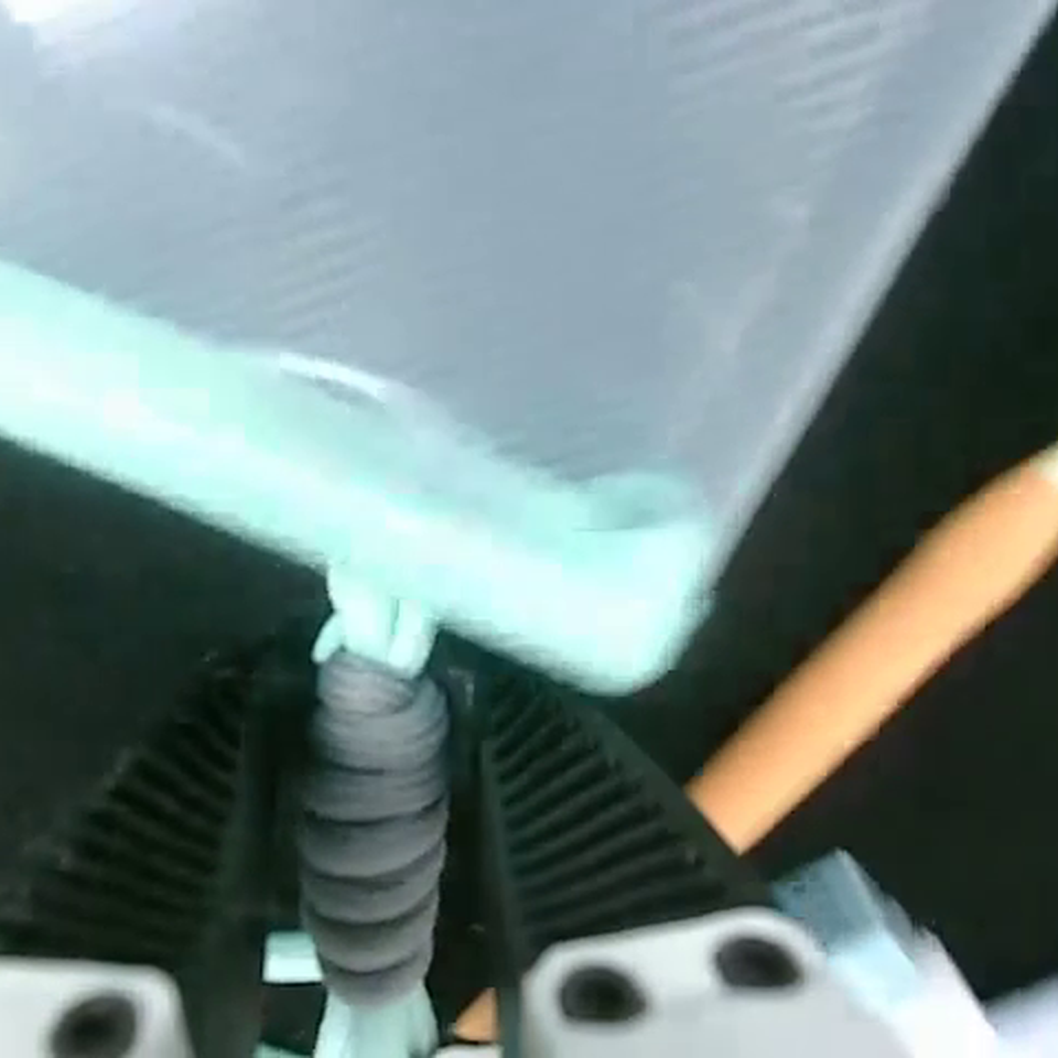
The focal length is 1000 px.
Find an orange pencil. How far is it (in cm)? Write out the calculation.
Location: (898, 640)
Endpoints: (874, 594), (940, 665)
Size in the image = √((940 - 874)² + (665 - 594)²) = 97 px
Actual size ≈ 1.1 cm
Depth = focal length × actual size / size in the image = 1000 × 1.1 / 97 = 11.3 cm
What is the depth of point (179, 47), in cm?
10.0
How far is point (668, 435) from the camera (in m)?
0.118
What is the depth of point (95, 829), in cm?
9.0
